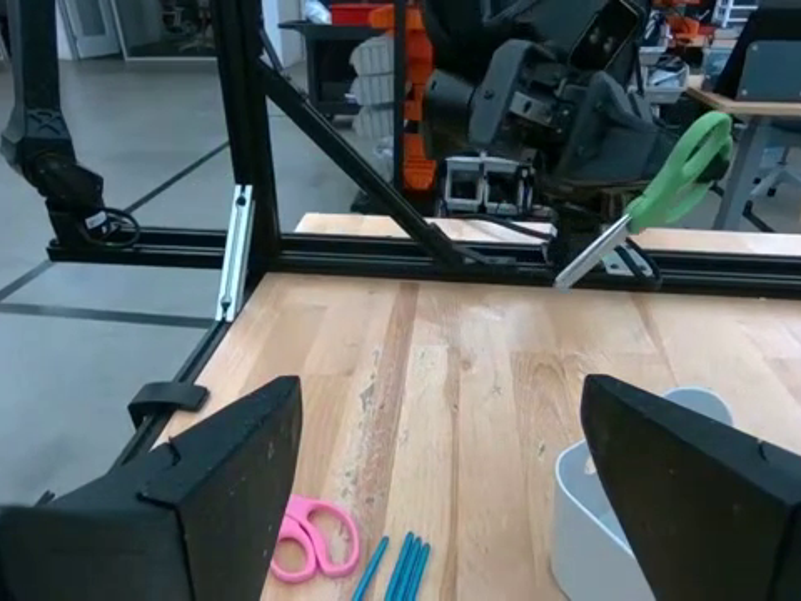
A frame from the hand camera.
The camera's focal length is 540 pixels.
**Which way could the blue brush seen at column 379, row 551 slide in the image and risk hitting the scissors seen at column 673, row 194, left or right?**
right

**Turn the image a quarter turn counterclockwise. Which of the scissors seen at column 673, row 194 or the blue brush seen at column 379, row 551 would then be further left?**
the scissors

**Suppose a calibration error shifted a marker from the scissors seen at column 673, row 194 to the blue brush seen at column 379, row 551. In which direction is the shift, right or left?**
left

